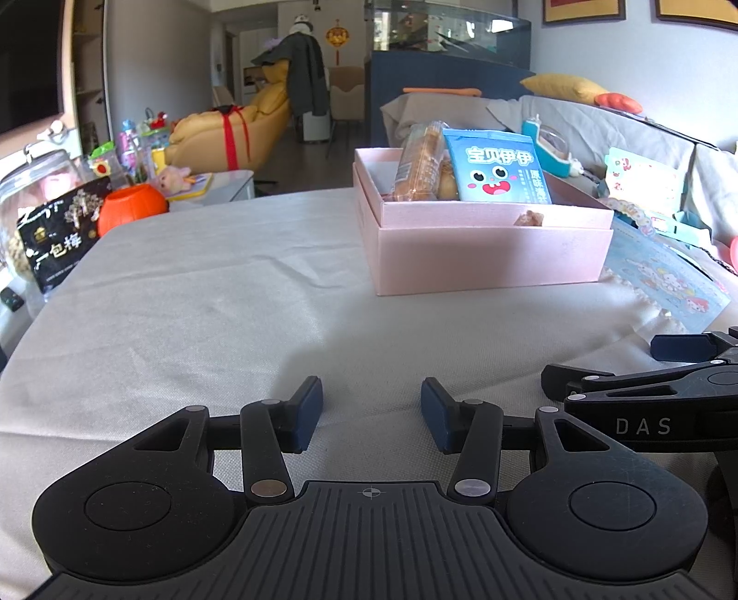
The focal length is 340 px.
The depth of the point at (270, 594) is 1.4 inches.
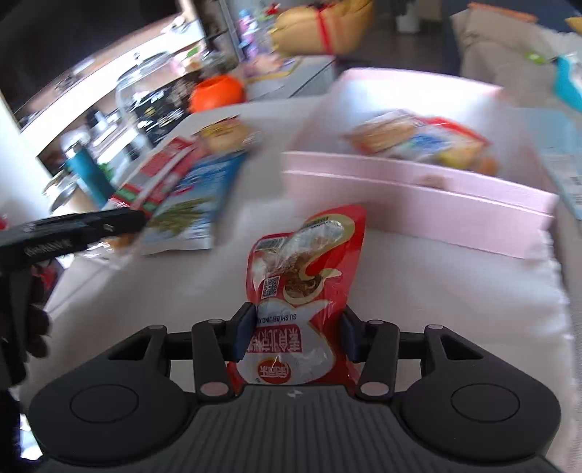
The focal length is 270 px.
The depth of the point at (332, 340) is 4.1 inches.
